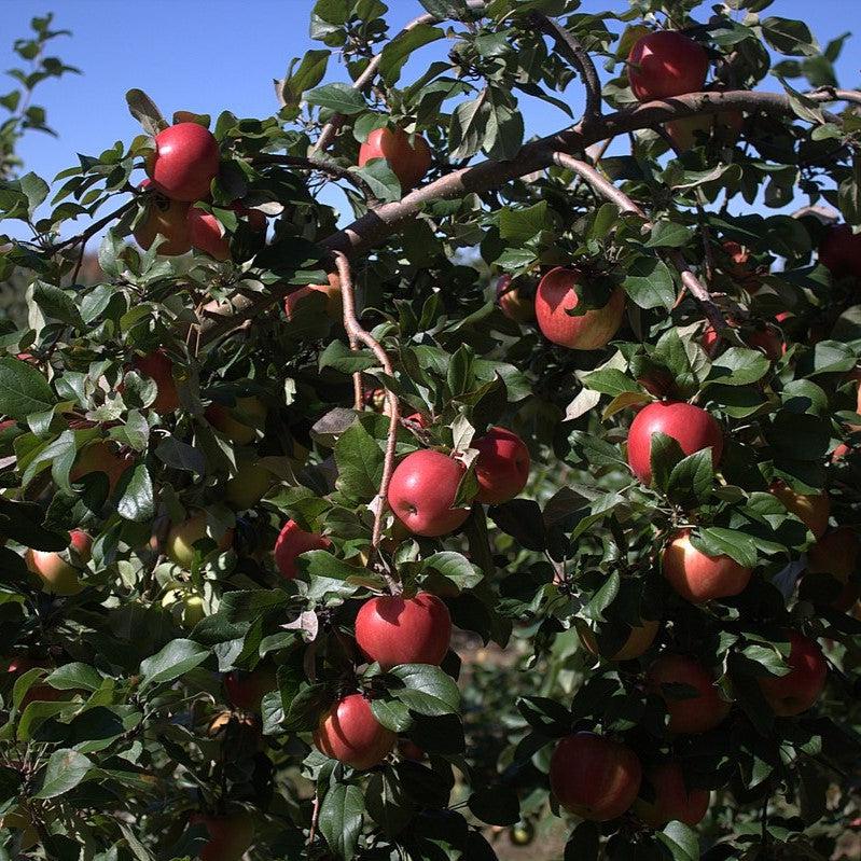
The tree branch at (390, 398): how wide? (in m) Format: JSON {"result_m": 0.01}
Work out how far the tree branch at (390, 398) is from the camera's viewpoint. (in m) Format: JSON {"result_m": 1.29}
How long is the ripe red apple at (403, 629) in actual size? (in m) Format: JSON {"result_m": 0.08}
